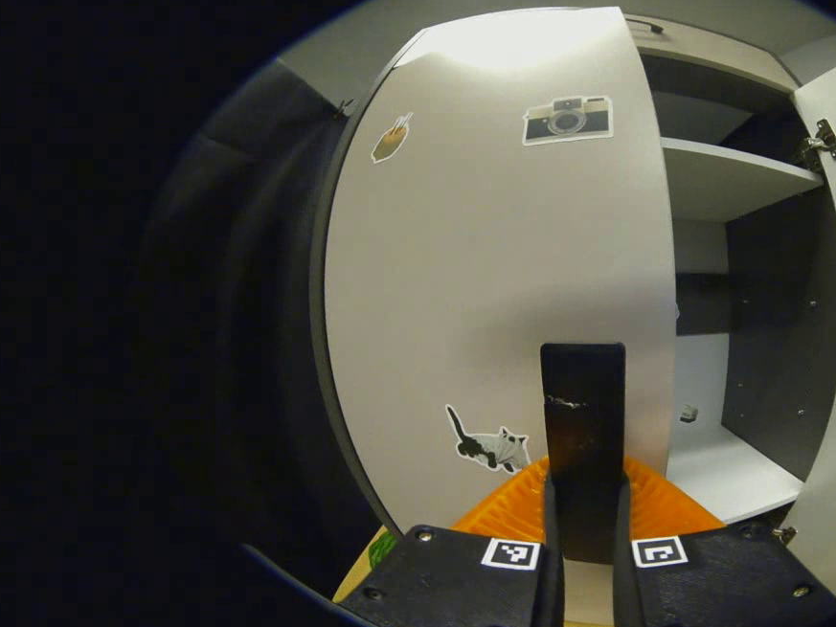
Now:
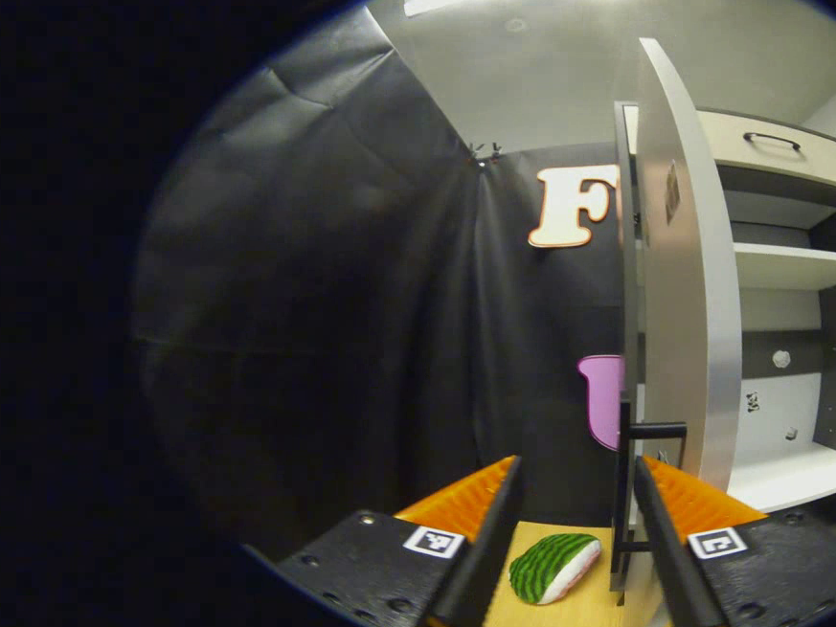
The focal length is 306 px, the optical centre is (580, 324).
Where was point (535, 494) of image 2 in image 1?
hidden
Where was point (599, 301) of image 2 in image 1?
hidden
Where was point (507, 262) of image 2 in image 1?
hidden
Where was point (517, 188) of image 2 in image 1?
hidden
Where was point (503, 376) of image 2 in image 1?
hidden
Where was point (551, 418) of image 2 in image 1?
hidden
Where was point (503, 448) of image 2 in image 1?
hidden
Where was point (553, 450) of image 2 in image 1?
hidden
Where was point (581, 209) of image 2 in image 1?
hidden
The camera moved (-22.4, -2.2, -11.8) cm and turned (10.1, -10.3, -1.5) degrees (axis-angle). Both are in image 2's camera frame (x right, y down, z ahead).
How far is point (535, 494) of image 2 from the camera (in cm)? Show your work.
In image 1: hidden, so can't triangulate
Depth ≈ 74.3 cm
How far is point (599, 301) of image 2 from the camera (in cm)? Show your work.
In image 1: hidden, so can't triangulate
Depth ≈ 75.8 cm
